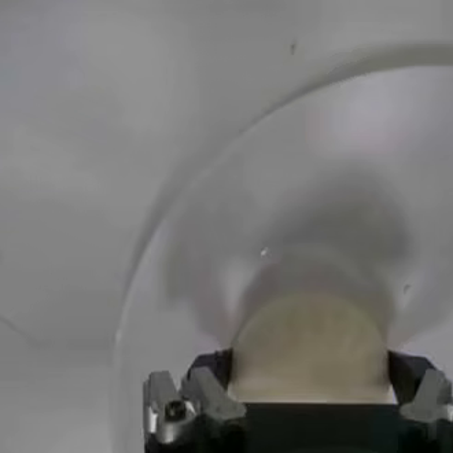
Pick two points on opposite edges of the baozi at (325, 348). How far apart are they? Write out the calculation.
Real size ~ 7.9 cm
Opposite edges: (232, 348), (386, 348)
Size in the image = 386 - 232 = 154 px
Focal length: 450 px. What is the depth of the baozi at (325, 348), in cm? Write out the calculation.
Depth = focal length * real size / size in the image = 450 * 7.9 / 154 = 23.1 cm
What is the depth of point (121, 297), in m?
0.241
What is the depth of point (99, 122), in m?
0.240
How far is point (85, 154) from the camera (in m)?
0.240
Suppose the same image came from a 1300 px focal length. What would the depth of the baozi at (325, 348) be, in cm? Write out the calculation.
Depth = focal length * real size / size in the image = 1300 * 7.9 / 154 = 66.7 cm
